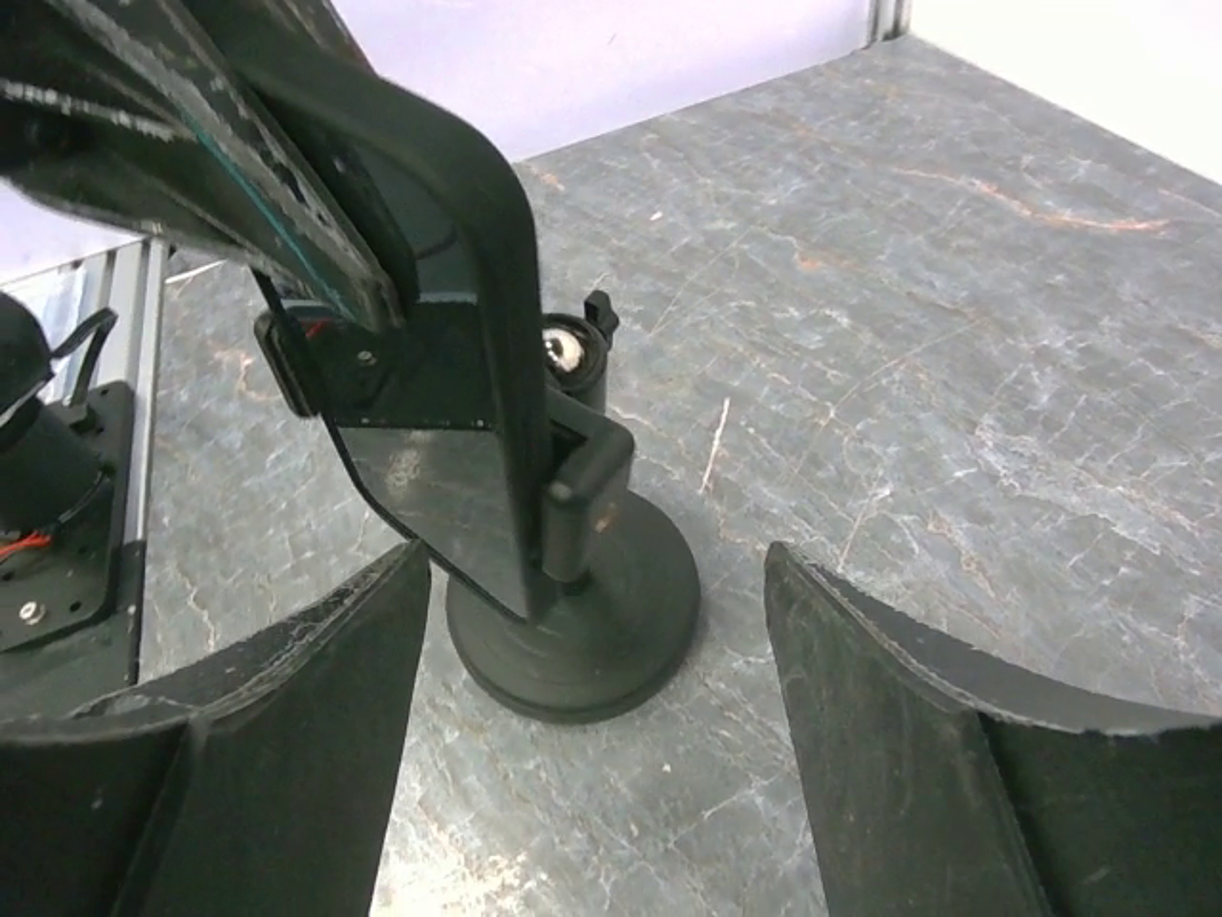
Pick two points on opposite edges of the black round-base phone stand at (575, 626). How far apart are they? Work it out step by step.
True size: about 10.9 cm
Opposite edges: (472, 677), (696, 569)
Apparent size = sqrt((696 - 472)^2 + (677 - 569)^2) = 249 px
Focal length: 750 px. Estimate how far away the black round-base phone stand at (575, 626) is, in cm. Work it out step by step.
Distance = focal length * true size / apparent size = 750 * 10.9 / 249 = 32.8 cm
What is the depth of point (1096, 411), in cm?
37.9
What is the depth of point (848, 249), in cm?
49.7
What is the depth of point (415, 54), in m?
0.622
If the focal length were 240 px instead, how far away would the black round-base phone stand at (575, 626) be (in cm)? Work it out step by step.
Distance = focal length * true size / apparent size = 240 * 10.9 / 249 = 10.5 cm
